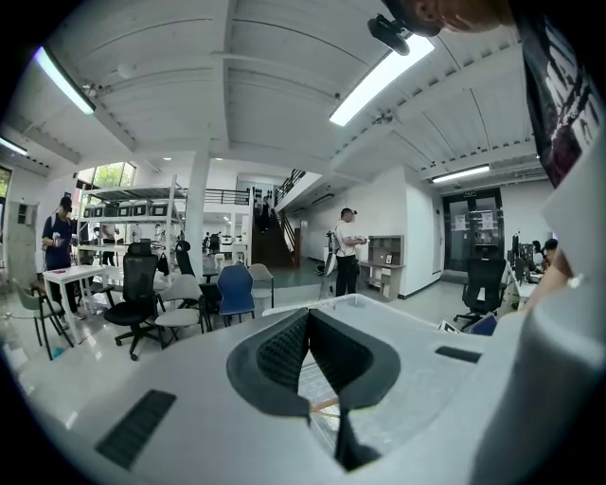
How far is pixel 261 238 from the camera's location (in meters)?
4.539

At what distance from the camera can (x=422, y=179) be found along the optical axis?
2675 millimetres

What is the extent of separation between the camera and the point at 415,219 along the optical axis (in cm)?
256.9

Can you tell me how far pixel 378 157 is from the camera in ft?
8.082

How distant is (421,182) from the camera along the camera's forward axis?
276.6 cm

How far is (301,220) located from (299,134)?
3985 mm

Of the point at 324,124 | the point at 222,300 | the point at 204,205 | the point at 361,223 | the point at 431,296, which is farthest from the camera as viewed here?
the point at 361,223

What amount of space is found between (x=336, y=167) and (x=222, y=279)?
9.089 feet

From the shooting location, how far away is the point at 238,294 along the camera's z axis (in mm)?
1650

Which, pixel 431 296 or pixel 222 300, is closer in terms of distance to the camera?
pixel 222 300

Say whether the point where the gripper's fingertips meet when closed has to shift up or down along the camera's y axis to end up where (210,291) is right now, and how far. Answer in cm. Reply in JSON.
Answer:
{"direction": "down", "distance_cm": 58.8}

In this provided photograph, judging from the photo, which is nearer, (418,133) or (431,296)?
(418,133)

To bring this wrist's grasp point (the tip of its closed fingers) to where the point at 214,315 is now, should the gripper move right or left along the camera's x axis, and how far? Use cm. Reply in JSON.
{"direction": "left", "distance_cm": 137.7}

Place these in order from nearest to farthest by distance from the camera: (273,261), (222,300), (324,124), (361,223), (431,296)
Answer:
(222,300) → (324,124) → (431,296) → (361,223) → (273,261)

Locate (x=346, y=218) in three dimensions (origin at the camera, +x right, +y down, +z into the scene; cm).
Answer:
(67.5, -36.6, 228.8)

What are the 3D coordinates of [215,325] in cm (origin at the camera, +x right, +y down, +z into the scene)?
(-122.9, 116.7, 160.3)

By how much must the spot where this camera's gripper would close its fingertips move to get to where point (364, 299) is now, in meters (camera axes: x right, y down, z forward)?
(0.251, 0.208, 0.467)

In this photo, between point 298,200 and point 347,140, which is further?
point 298,200

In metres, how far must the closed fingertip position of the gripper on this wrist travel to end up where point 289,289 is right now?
2.615

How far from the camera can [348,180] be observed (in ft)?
11.963

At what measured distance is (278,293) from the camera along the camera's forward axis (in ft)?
8.124

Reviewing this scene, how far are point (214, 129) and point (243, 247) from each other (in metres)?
3.019

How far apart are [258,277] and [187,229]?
4.418 ft

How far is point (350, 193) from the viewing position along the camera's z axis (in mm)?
3894

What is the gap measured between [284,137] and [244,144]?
2.403ft

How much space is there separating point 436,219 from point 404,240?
1914 mm

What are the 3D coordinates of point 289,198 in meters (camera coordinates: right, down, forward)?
(-0.541, -1.438, 4.749)
